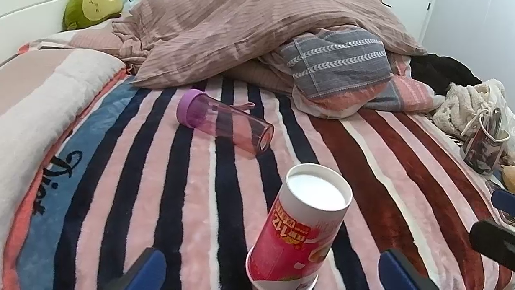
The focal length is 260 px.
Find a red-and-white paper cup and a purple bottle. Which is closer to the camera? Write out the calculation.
Red-and-white paper cup: pixel (290, 249), depth ≈ 20.5 cm
Purple bottle: pixel (200, 111), depth ≈ 42.4 cm
Depths: 20.5 < 42.4
Closer to the camera: red-and-white paper cup
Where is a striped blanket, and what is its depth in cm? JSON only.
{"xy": [132, 181], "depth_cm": 31.6}
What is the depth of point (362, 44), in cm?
52.2
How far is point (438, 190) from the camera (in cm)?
42.3
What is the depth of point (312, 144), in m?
0.47
